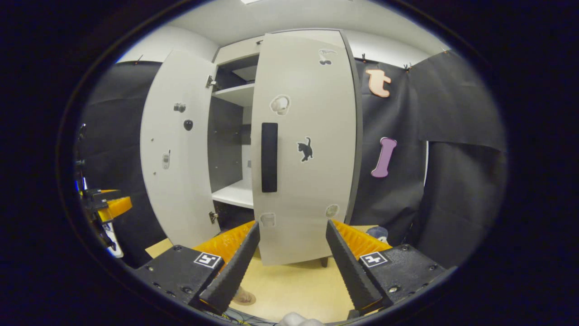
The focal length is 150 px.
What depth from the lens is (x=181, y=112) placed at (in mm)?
308

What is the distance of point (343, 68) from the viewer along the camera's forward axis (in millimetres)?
279

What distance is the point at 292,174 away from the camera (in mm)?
308

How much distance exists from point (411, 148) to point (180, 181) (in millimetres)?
1209

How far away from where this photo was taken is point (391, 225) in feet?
2.781

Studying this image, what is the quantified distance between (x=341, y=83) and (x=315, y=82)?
0.235 ft

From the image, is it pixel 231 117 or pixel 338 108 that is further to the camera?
pixel 231 117

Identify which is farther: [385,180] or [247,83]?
[385,180]

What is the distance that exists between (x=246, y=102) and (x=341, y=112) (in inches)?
17.40

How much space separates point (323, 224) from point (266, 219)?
15.2 centimetres

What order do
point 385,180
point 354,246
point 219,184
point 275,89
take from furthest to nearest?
point 385,180
point 219,184
point 275,89
point 354,246

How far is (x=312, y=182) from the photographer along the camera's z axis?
0.322 m

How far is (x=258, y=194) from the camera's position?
0.297 meters

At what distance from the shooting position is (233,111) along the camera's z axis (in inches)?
22.43

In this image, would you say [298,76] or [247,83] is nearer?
[298,76]

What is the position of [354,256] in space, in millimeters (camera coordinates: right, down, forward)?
(46, 72, 76)

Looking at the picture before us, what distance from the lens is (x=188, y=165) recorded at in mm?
374

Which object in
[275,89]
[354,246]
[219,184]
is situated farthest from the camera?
[219,184]

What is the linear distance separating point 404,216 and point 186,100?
1.451 meters

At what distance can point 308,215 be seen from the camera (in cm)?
33.7

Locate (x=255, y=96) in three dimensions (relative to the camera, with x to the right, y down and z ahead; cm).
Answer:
(-6.8, -15.8, 25.3)

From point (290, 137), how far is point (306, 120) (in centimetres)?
5.6

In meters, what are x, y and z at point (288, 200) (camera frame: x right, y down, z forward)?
(-0.004, 0.086, 0.317)
